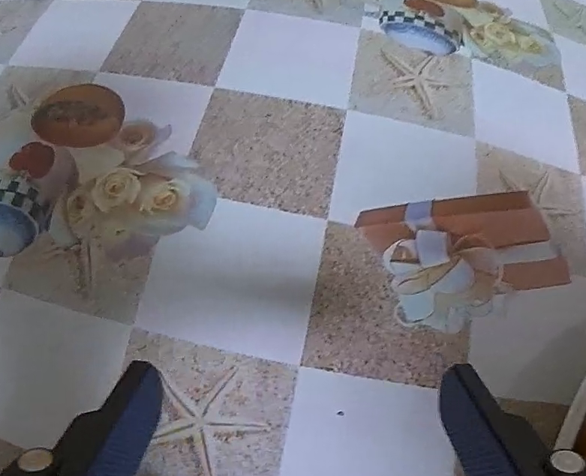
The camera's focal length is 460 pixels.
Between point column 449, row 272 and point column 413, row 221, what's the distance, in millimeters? approx. 27 millimeters
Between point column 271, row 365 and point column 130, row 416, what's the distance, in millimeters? approx. 83 millimeters
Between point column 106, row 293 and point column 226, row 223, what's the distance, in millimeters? approx. 57 millimeters
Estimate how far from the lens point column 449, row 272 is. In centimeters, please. approx. 18.6 centimeters
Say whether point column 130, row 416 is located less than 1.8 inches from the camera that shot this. no
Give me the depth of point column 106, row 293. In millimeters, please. approx. 174 millimeters
